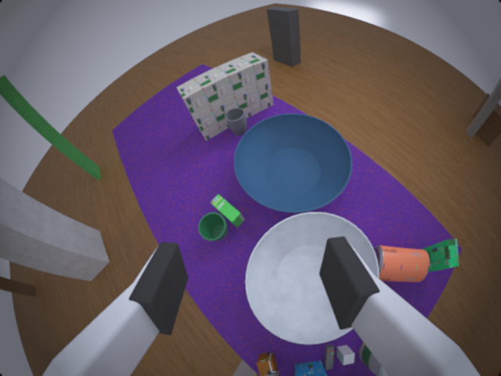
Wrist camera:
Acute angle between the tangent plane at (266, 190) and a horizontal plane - 37°
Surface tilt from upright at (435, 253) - 0°
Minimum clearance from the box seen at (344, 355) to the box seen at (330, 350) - 1.0 cm
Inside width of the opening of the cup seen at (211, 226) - 5.1 cm
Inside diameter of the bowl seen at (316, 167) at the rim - 24.4 cm
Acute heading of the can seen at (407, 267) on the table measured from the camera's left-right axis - 15°
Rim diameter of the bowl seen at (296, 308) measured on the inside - 21.6 cm
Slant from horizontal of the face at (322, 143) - 41°
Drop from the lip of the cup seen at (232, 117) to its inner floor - 5.8 cm
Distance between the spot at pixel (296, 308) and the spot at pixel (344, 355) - 13.3 cm
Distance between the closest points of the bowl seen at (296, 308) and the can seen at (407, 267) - 1.3 cm
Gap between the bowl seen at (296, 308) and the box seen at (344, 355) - 5.5 cm
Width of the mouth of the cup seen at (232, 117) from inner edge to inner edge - 4.7 cm
